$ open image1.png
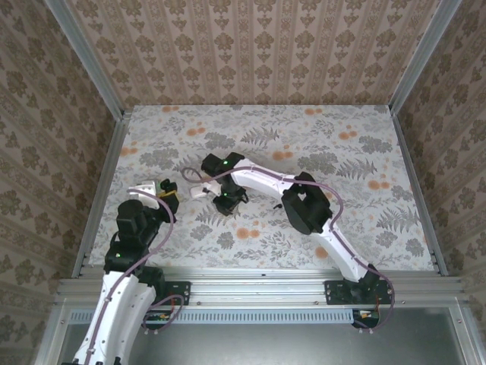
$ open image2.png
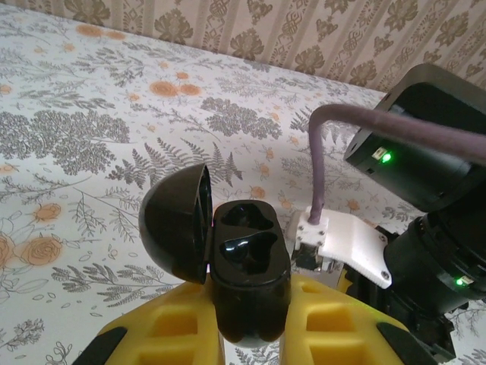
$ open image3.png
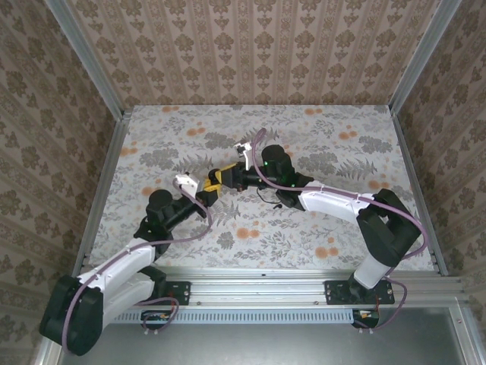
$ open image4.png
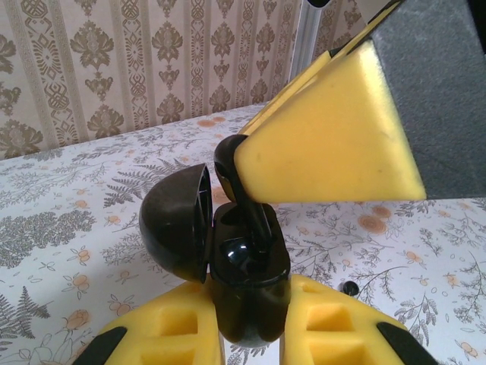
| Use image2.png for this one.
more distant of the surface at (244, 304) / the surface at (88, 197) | The surface at (88, 197) |
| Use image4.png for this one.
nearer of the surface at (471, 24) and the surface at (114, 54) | The surface at (471, 24) |
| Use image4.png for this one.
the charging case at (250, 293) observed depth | 6.5 centimetres |
